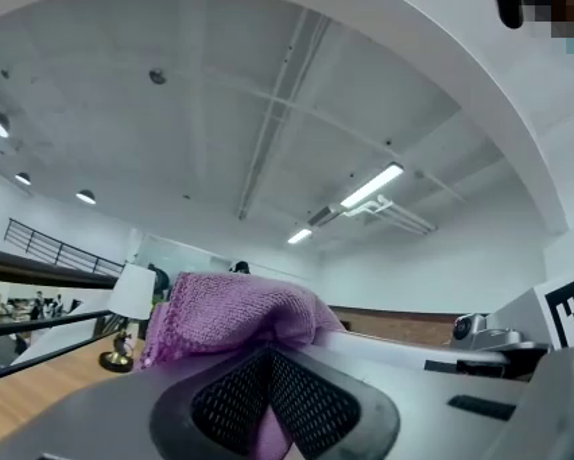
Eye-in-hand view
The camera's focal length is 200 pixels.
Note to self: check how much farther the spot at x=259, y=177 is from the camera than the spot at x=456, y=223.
108 centimetres.

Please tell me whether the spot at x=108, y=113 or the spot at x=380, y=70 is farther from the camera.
The spot at x=108, y=113.

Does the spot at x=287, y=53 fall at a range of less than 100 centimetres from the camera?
No.

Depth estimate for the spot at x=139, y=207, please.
528 centimetres.

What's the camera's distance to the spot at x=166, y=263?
582 centimetres.

